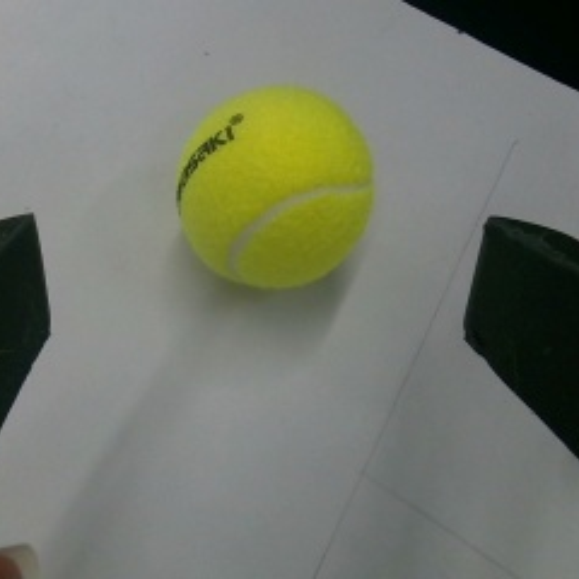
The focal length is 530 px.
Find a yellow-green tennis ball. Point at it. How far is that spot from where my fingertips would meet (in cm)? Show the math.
Where the fingertips would meet: at (247, 267), depth ≈ 10.8 cm
Yellow-green tennis ball: at (276, 167), depth ≈ 14.8 cm
Ahead = object depth - fingertip depth = 14.8 - 10.8 = 4.0 cm
Right of the fingertips ≈ 1.0 cm
Down from the fingertips ≈ -3.0 cm
Distance = sqrt(ahead^2 + right^2 + down^2) = sqrt(4.0^2 + 1.0^2 + (-3.0)^2) = 5.1 cm
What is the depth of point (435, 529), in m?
0.171
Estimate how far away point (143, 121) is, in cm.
22.9
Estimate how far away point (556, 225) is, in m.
0.240
